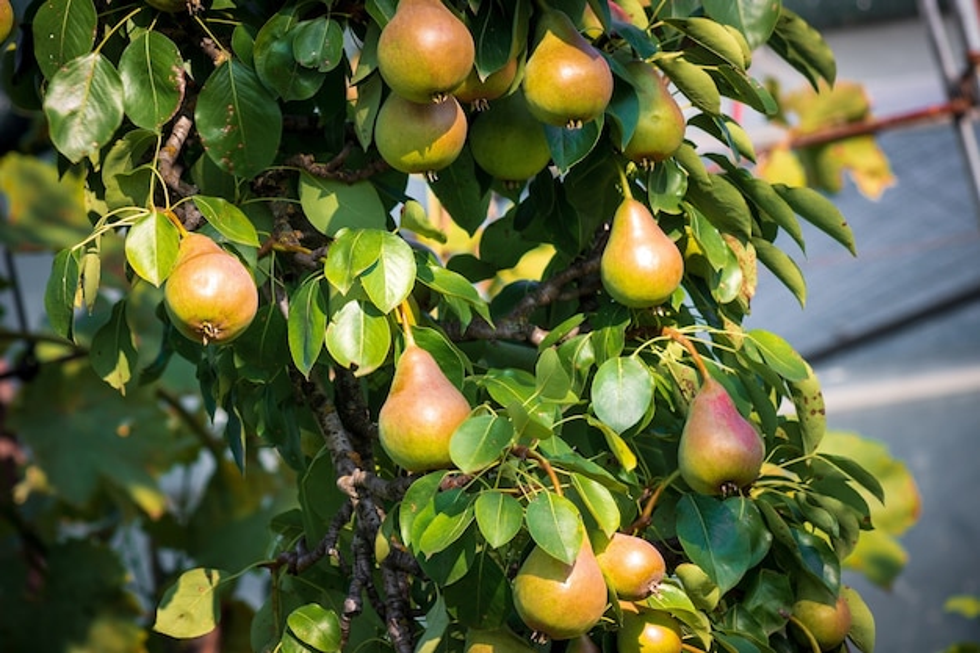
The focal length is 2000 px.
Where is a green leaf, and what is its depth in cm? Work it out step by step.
Pixel: (238, 121)
Edge pixels: (224, 64), (252, 176)
Apparent size = sqrt((252 - 224)^2 + (176 - 64)^2) = 115 px
Real size: about 8.8 cm
Distance = focal length * real size / apparent size = 2000 * 8.8 / 115 = 153.0 cm
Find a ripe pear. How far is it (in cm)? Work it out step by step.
Pixel: (420, 412)
Edge pixels: (418, 470), (421, 348)
Apparent size = sqrt((421 - 418)^2 + (470 - 348)^2) = 122 px
Real size: about 8.6 cm
Distance = focal length * real size / apparent size = 2000 * 8.6 / 122 = 141.0 cm
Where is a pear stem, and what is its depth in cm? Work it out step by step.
Pixel: (652, 505)
Edge pixels: (631, 534), (675, 470)
Apparent size = sqrt((675 - 631)^2 + (534 - 470)^2) = 78 px
Real size: about 5.9 cm
Distance = focal length * real size / apparent size = 2000 * 5.9 / 78 = 151.3 cm
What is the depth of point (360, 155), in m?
1.638
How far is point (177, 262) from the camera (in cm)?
143.1
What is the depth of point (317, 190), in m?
1.562
